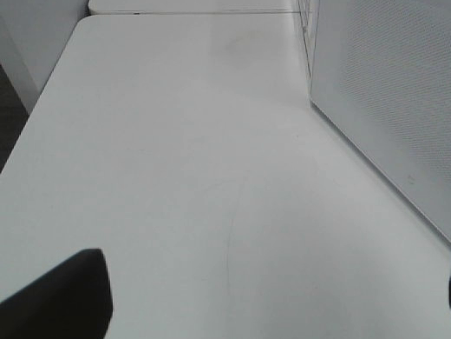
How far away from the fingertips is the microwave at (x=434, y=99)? Approximately 28.5 centimeters
